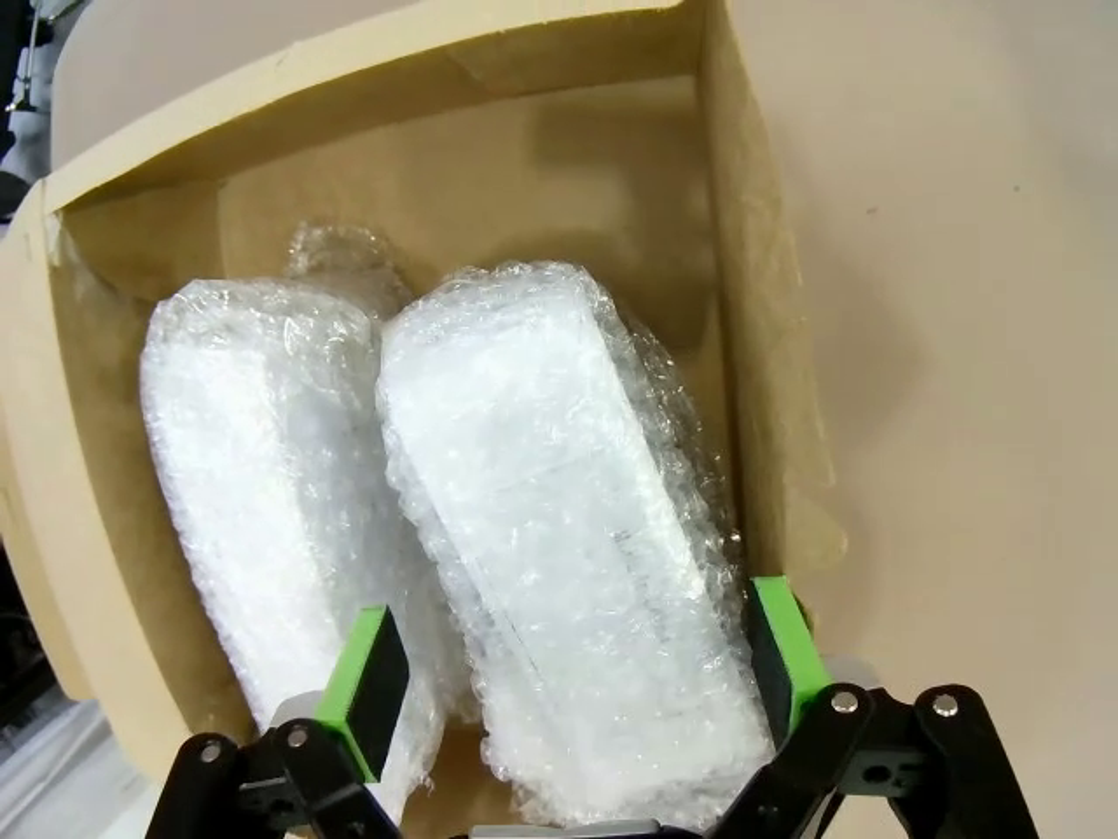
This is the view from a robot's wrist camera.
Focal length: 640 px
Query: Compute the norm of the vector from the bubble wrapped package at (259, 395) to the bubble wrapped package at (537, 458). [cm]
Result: 7 centimetres
